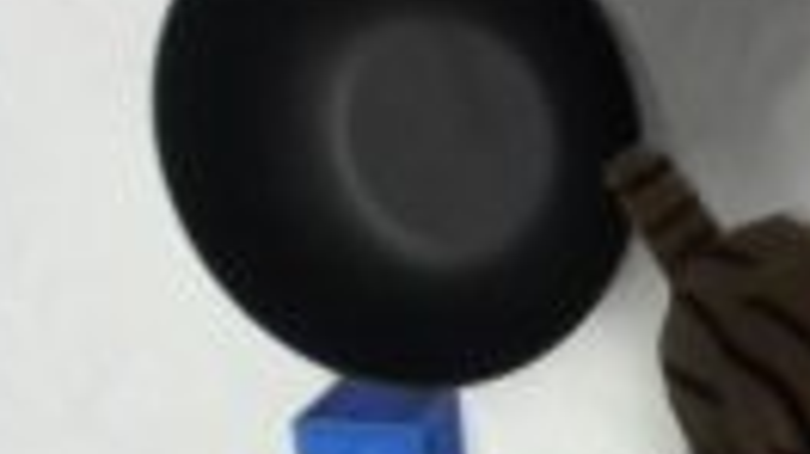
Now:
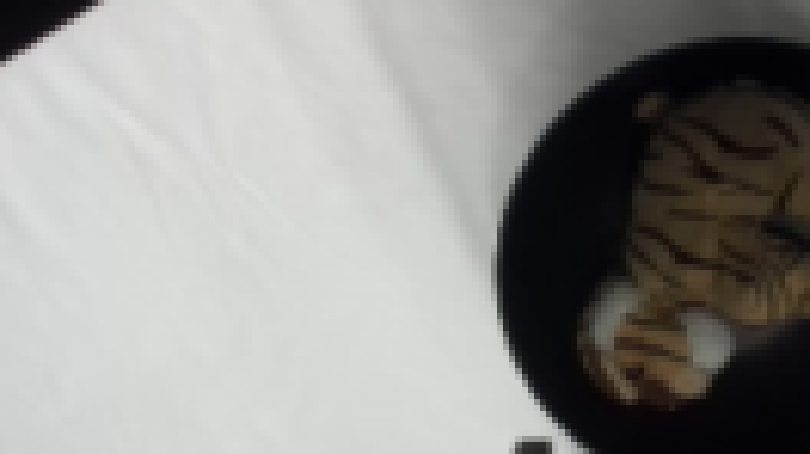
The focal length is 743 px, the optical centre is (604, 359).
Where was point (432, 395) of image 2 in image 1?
[176, 287]
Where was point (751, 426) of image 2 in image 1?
[476, 325]
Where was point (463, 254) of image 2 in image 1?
hidden
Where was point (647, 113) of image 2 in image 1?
moved
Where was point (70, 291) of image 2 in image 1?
out of view
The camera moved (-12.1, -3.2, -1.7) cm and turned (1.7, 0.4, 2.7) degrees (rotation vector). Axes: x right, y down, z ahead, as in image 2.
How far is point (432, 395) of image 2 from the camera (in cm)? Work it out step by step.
In image 1: (176, 287)
Lens distortion: small
With the camera's turn undone = (176, 287) rotated by (-1.7, -0.4, -2.7) degrees = (168, 329)
Disparity in x = 168 - 432 = -264 px
Pixels from centre = 168 - 604 = -436 px
Depth = (focal length · move right - pixels from centre · move ahead) / disparity = (743 · (-12.1) - (-436) · (-1.7)) / (-264) = (-8990.3 - 741.2) / (-264) = -9731.5 / (-264) = 36.9 cm
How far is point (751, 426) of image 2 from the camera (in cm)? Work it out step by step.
In image 1: (476, 325)
Lens distortion: small
With the camera's turn undone = (476, 325) rotated by (-1.7, -0.4, -2.7) degrees = (470, 353)
Disparity in x = 470 - 751 = -281 px
Pixels from centre = 470 - 604 = -134 px
Depth = (focal length · move right - pixels from centre · move ahead) / disparity = (743 · (-12.1) - (-134) · (-1.7)) / (-281) = (-8990.3 - 227.8) / (-281) = -9218.1 / (-281) = 32.8 cm
